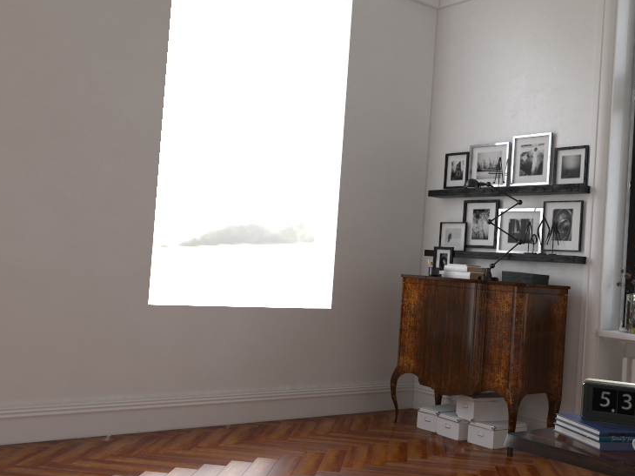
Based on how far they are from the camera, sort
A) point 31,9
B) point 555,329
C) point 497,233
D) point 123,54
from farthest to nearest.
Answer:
point 497,233 → point 555,329 → point 123,54 → point 31,9

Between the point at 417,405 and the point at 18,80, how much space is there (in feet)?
13.9

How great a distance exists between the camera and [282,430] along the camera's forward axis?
5.69 meters

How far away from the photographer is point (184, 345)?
5547 mm

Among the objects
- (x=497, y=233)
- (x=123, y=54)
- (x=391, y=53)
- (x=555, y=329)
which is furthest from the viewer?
(x=391, y=53)

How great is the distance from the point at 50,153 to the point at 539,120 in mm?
3671

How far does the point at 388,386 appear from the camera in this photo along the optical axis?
6.76 m

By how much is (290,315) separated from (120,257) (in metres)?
1.50

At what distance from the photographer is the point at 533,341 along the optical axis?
17.8 feet

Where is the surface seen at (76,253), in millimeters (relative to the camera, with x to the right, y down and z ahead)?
(-1564, 102, 5056)

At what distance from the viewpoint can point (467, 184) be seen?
6.05 meters

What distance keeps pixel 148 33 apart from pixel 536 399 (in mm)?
3942

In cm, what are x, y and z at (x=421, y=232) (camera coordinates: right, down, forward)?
(95, -5, 700)

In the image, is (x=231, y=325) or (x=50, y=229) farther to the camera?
(x=231, y=325)

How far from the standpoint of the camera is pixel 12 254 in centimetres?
481

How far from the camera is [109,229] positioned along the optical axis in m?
5.19

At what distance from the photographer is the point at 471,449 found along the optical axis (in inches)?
215

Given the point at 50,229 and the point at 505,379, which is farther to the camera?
the point at 505,379

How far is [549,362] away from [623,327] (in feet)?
2.13

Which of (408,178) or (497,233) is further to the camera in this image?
(408,178)

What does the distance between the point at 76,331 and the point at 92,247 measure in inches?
21.8

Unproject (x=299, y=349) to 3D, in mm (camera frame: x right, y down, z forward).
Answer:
(-141, 891, 6176)

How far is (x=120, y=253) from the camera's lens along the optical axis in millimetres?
5239
